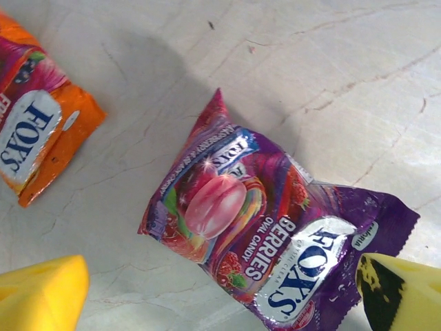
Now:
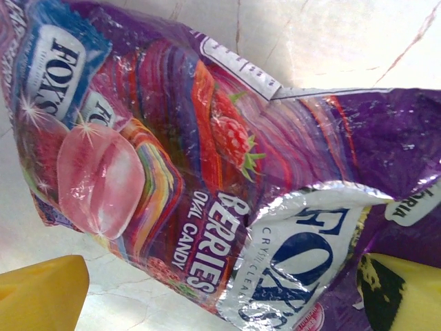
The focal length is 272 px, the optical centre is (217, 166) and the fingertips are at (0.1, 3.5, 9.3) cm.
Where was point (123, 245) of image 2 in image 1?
[214, 243]
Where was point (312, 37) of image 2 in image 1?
[326, 162]
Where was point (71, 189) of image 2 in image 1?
[197, 205]
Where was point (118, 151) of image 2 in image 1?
[234, 190]
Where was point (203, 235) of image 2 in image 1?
[262, 243]
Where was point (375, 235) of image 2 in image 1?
[347, 254]
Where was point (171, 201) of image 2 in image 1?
[251, 221]
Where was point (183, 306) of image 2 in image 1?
[208, 315]
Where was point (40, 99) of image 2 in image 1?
[216, 160]
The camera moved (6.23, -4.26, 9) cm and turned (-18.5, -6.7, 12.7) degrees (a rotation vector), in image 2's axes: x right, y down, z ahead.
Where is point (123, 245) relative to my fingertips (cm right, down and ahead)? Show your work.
Same point in image 1: (214, 243)
Lens distortion: small
Corrected for the turn = (214, 243) rotated by (18.5, 6.7, -12.7) degrees = (252, 149)
Disparity in x = 252 - 123 = 129 px
Pixels from centre = 252 - 217 = 35 px
Depth = (focal length * move right - pixels from centre * move ahead) / disparity = (272 * 6.23 - 35 * 9) / 129 = (1694.56 - 315) / 129 = 1379.56 / 129 = 10.7 cm
Right of the camera = (x - centre x) * depth / focal length = (123 - 217) * 10.7 / 272 = -3.7 cm
Down from the camera = (y - centre y) * depth / focal length = (245 - 166) * 10.7 / 272 = 3.1 cm
Offset = (right, down, depth) - fingertips = (-3.7, 3.1, 10.7) - (0.1, 3.5, 9.3) = (-3.8, -0.4, 1.4) cm
Would closing now pinch that exact spot? maybe
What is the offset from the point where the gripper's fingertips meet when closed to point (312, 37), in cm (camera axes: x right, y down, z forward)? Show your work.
Same point in image 1: (326, 162)
Lens distortion: small
Corrected for the turn = (326, 162) rotated by (18.5, 6.7, -12.7) degrees = (361, 36)
Disparity in x = 361 - 312 = 49 px
Pixels from centre = 361 - 217 = 144 px
Depth = (focal length * move right - pixels from centre * move ahead) / disparity = (272 * 6.23 - 144 * 9) / 49 = (1694.56 - 1296) / 49 = 398.56 / 49 = 8.1 cm
Right of the camera = (x - centre x) * depth / focal length = (312 - 217) * 8.1 / 272 = 2.8 cm
Down from the camera = (y - centre y) * depth / focal length = (37 - 166) * 8.1 / 272 = -3.8 cm
Offset = (right, down, depth) - fingertips = (2.8, -3.8, 8.1) - (0.1, 3.5, 9.3) = (2.7, -7.3, -1.2) cm
Would closing now pinch that exact spot? no
